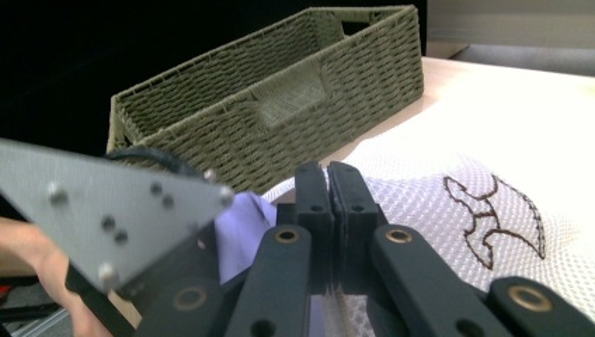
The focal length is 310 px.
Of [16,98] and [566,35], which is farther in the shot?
[566,35]

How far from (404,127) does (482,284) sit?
0.216 metres

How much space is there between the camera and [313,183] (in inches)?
3.99

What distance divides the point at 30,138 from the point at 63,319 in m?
0.783

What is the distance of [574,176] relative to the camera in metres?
0.244

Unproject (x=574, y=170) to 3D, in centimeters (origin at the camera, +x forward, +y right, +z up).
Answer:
(24.8, 22.7, -0.2)

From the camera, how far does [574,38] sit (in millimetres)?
1159

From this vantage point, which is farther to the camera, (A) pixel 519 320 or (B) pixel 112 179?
(B) pixel 112 179

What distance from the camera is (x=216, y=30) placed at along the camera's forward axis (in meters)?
0.954

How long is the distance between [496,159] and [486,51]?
1479mm

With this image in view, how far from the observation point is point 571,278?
0.189 metres

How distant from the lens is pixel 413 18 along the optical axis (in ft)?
1.210

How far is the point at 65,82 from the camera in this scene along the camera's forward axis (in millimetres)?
841

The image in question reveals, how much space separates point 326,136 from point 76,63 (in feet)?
2.727

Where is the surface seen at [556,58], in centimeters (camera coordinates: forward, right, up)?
(124.2, 106.4, 45.0)

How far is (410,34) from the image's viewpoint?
0.374 meters

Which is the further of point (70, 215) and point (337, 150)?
point (337, 150)

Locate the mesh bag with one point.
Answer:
[434, 195]
